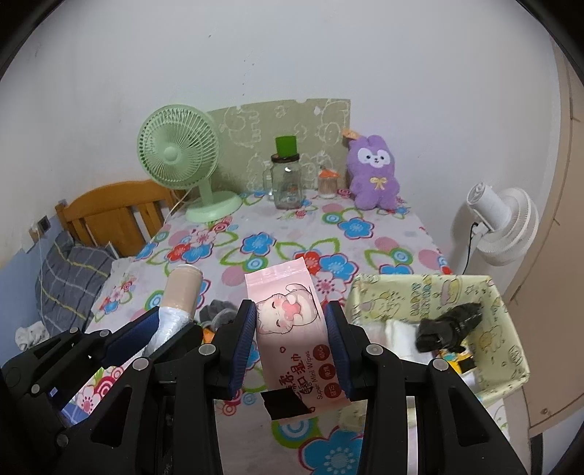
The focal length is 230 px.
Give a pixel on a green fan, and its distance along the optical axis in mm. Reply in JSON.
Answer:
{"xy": [179, 157], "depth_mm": 431}

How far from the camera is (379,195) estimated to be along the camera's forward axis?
1.756 ft

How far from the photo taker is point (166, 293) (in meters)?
0.130

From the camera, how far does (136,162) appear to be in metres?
0.654

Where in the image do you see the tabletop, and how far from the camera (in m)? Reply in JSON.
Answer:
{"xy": [256, 241], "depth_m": 0.486}

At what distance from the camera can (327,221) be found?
531 mm

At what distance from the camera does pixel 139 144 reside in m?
0.411

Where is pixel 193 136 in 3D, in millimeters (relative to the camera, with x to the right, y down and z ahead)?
(-208, -247, 408)

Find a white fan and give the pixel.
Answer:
[504, 223]

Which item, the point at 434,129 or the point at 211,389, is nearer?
the point at 211,389

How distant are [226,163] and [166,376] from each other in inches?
27.72

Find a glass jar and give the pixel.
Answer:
(287, 183)

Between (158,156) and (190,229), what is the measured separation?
0.703 ft

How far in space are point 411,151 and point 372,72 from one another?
0.276 meters

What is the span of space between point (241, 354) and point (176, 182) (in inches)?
20.41

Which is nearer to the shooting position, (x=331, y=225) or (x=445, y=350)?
(x=445, y=350)

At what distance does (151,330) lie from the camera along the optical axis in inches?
4.52

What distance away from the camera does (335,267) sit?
40.1 cm

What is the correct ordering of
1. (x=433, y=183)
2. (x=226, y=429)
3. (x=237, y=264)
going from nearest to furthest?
(x=226, y=429)
(x=237, y=264)
(x=433, y=183)

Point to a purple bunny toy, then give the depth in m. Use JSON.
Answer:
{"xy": [372, 175], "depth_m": 0.529}

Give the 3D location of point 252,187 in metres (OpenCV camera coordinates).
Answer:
(-0.126, -0.207, 0.714)

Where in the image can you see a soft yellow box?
[511, 329]

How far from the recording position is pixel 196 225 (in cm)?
57.5
